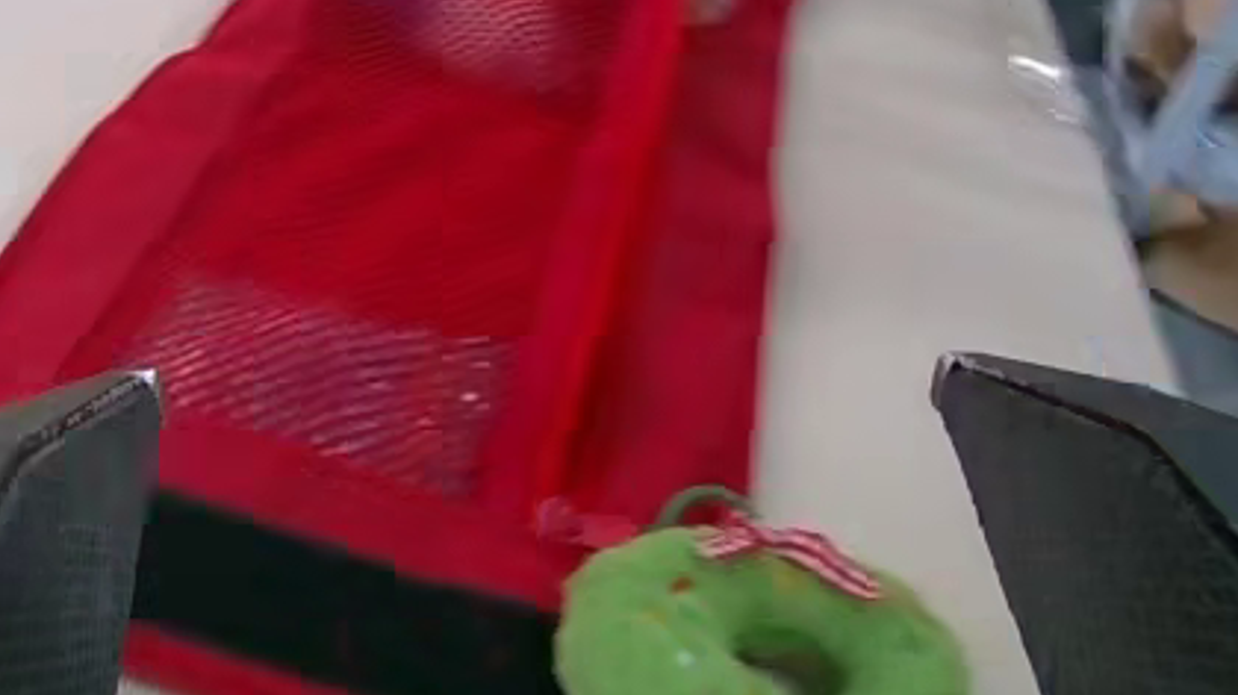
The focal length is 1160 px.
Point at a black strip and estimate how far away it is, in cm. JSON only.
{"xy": [352, 614], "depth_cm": 20.7}
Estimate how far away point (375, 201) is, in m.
0.289
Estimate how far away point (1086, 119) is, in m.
0.369
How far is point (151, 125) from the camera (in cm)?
29.2
